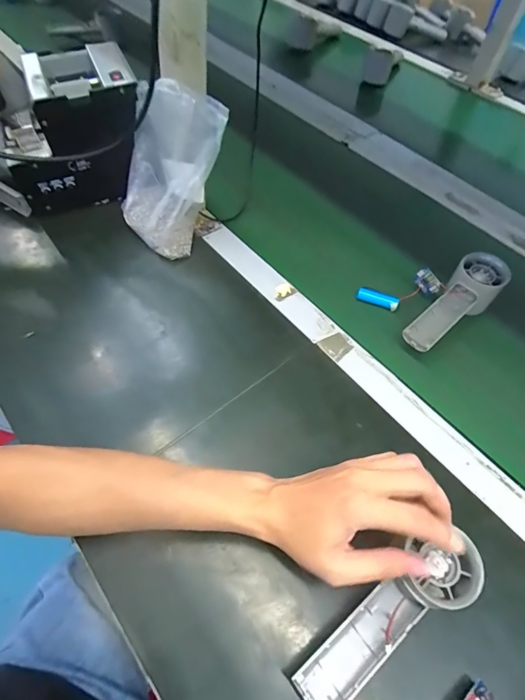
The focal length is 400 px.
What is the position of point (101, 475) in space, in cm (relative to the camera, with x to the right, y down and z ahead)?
(-12.8, 10.0, 31.6)

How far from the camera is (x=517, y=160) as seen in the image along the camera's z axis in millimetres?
840

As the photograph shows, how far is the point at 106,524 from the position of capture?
314 mm

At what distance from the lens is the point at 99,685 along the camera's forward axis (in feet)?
1.367

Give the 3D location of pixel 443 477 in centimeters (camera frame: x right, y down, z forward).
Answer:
(17.3, 12.2, 38.1)

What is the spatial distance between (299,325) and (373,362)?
0.095 m

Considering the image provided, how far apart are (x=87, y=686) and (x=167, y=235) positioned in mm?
504

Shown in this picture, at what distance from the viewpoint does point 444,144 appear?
93.5 centimetres

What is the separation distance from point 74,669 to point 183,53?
65.1cm

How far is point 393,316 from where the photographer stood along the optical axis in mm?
497

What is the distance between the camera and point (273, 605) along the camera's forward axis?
32.7 centimetres

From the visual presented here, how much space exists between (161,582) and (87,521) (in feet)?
0.261

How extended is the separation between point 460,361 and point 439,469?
0.141 m

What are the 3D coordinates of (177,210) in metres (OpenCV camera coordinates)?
(-0.105, -0.172, 0.489)

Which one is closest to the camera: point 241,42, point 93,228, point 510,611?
point 510,611

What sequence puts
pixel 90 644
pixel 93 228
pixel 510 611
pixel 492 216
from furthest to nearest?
pixel 492 216 > pixel 93 228 > pixel 90 644 > pixel 510 611

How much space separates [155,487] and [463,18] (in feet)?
4.140

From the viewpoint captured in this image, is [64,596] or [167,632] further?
[64,596]

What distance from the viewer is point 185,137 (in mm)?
446

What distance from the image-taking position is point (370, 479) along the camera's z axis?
0.281 meters

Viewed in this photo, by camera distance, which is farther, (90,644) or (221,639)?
(90,644)

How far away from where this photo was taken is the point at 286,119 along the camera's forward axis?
576 millimetres

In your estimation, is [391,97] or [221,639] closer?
[221,639]
